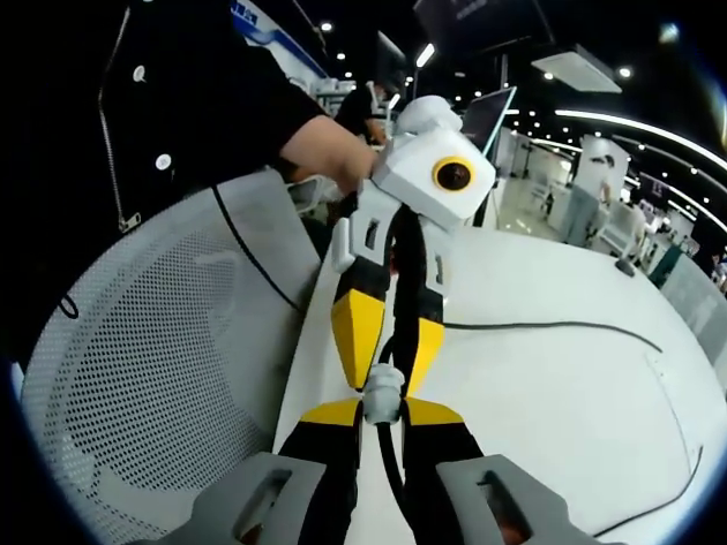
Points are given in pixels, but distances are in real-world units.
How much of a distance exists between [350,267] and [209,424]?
6.25 inches

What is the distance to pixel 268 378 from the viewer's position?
20.9 cm

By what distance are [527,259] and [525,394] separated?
0.366m

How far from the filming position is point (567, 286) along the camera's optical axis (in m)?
0.372

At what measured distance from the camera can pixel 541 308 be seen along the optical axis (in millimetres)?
311

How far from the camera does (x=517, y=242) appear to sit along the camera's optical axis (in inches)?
20.80

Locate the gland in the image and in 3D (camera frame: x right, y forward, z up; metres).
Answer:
(382, 396), at (0.009, 0.104, -0.058)

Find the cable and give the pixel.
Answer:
[392, 466]

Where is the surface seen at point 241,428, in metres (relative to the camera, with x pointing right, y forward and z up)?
(-0.103, 0.155, -0.128)

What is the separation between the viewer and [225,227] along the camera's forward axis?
0.210 m

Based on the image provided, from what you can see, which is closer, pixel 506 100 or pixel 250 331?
pixel 250 331

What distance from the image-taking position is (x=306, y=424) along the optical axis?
0.075m

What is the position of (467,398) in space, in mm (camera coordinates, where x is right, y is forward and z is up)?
(98, 193, -118)

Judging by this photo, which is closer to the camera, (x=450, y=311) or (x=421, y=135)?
(x=421, y=135)

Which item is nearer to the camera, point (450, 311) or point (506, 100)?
point (450, 311)

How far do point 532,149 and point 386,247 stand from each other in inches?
246.25

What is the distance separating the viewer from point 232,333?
189 millimetres

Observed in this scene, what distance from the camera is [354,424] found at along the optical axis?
79 millimetres

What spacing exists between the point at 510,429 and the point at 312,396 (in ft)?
0.608
